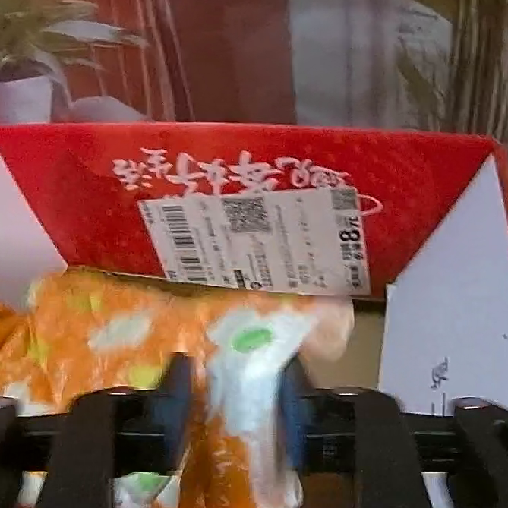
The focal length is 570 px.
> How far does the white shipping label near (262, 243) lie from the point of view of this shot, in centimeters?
It's roughly 34.4 centimeters from the lens.
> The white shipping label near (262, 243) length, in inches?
around 5.3 inches
